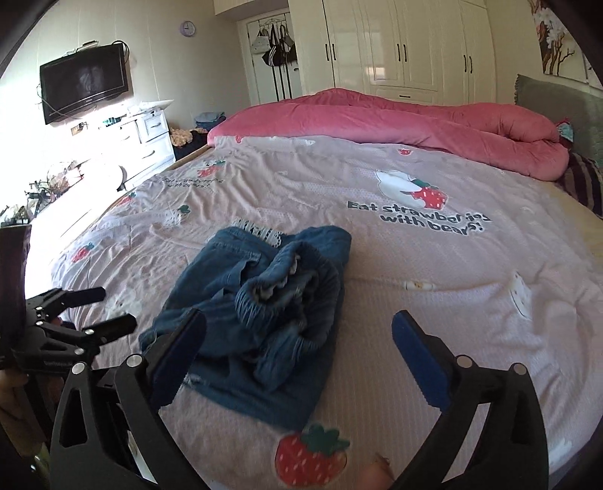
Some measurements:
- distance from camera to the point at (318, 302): 7.6 inches
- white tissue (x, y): White tissue not found
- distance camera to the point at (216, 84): 87.5 inches
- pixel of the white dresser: (151, 132)
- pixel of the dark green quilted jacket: Not in the image
